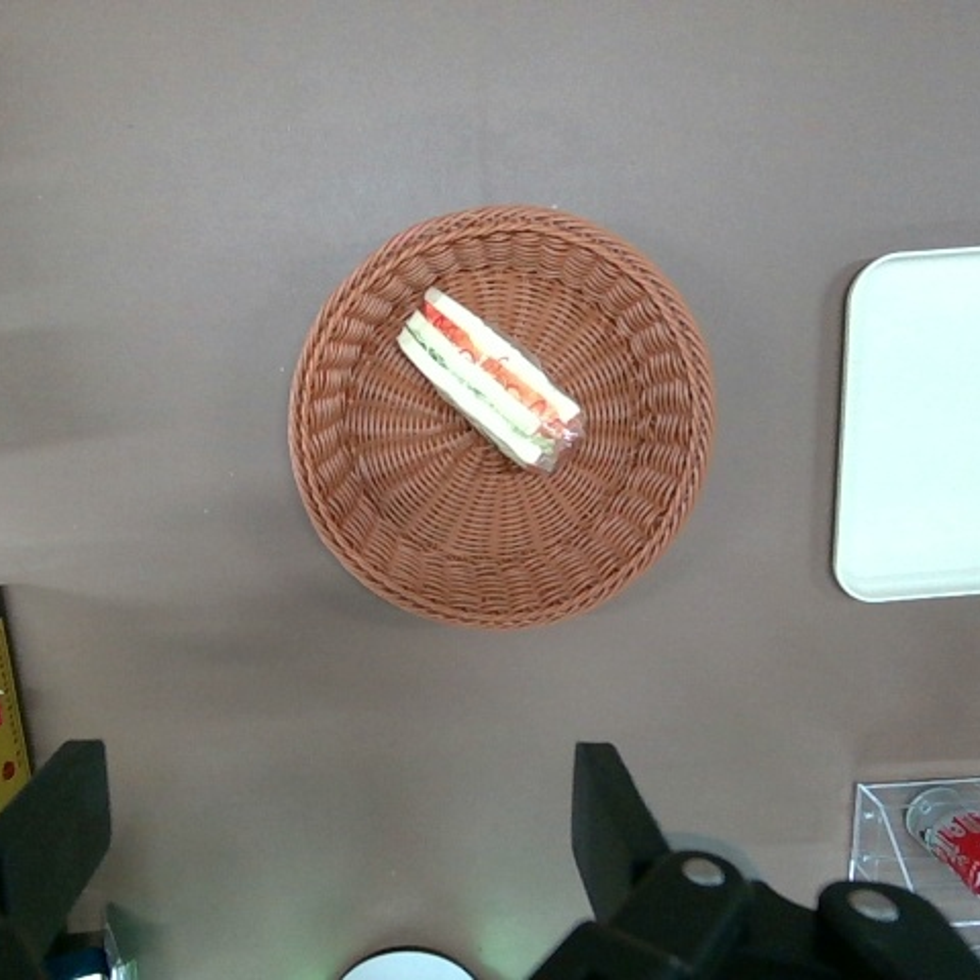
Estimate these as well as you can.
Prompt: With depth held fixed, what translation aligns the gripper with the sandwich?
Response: It needs 0.067 meters to the right and 0.072 meters up.

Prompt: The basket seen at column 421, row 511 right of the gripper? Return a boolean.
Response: True

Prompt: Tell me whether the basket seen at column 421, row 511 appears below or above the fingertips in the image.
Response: In the image, the basket seen at column 421, row 511 is above the fingertips.

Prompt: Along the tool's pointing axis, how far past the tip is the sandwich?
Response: Close to 0.349 meters.

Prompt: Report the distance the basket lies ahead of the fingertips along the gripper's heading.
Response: 0.442 meters more.

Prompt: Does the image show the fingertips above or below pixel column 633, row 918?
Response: The fingertips appear above pixel column 633, row 918 in the image.

